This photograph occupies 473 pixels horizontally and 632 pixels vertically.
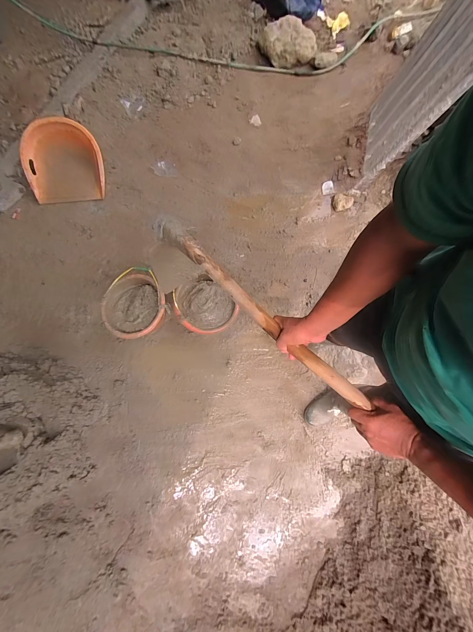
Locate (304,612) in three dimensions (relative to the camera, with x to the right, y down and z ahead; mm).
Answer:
(255, 1113, 952)

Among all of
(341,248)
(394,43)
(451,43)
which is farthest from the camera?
(394,43)

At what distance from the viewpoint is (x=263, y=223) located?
4.669 feet

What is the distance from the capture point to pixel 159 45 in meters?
1.72

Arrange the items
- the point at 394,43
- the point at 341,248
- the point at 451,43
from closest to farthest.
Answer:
the point at 451,43, the point at 341,248, the point at 394,43

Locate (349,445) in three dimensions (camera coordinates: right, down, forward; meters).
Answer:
(0.498, 0.568, 1.113)

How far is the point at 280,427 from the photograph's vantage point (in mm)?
1152

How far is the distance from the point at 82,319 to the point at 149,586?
1.18 meters

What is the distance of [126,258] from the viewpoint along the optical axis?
1.40m

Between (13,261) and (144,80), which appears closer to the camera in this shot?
(13,261)

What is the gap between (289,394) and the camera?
1.19 m

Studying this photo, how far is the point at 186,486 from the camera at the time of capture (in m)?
1.09

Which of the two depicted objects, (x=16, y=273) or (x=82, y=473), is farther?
(x=16, y=273)

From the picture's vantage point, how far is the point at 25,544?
105.4 centimetres

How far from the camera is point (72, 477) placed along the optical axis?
3.512ft

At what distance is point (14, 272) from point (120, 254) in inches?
22.50

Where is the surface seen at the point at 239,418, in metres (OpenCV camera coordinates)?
(0.014, 0.469, 1.161)

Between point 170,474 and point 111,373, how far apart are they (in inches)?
21.32

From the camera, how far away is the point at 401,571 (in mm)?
896

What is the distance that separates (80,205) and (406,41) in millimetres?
2283

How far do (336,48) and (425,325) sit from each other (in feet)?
7.42

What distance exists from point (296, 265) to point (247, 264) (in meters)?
0.26

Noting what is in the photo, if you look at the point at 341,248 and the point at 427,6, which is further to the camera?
the point at 427,6
